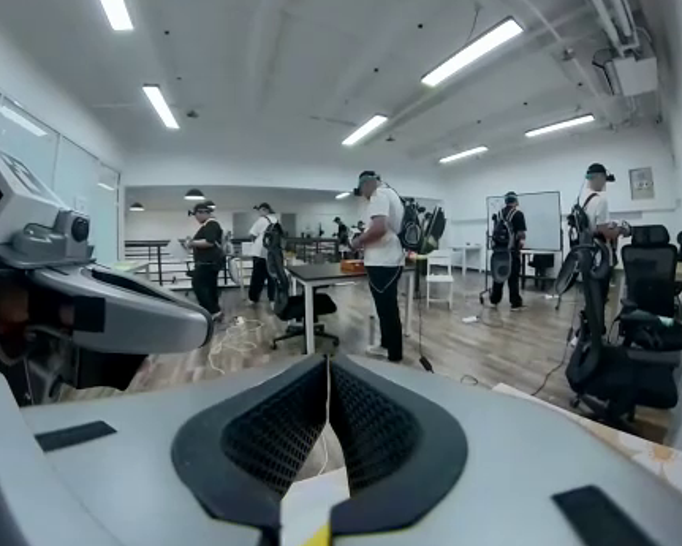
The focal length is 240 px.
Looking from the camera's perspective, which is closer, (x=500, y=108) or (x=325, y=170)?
(x=500, y=108)

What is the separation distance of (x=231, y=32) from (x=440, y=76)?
2664 millimetres

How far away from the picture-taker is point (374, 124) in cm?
313.2

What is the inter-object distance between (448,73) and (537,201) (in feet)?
7.858

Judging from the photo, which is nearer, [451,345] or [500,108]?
[451,345]

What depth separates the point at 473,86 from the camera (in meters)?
2.734

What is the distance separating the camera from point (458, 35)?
1914mm

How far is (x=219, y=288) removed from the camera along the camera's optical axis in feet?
14.598

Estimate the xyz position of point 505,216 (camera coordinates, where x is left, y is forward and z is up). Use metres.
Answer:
(-2.394, 3.004, 0.755)

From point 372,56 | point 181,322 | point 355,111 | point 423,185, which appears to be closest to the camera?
point 181,322

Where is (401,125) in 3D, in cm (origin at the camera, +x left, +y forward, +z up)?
(-124.4, 416.4, 293.1)

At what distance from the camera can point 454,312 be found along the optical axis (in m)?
3.106

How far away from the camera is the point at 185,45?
1945mm

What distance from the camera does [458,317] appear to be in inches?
114.97

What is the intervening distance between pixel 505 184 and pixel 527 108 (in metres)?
1.666

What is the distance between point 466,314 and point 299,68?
4.272m

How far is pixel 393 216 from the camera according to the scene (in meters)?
1.667

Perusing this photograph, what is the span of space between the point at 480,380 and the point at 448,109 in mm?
4273

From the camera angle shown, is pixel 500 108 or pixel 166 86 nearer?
pixel 166 86

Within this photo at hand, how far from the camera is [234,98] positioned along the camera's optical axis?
3346mm

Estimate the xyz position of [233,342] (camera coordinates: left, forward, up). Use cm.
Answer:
(111.1, 236.6, -75.0)

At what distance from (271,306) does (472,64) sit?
15.137ft

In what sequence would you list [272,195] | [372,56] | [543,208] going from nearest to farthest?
[372,56]
[543,208]
[272,195]
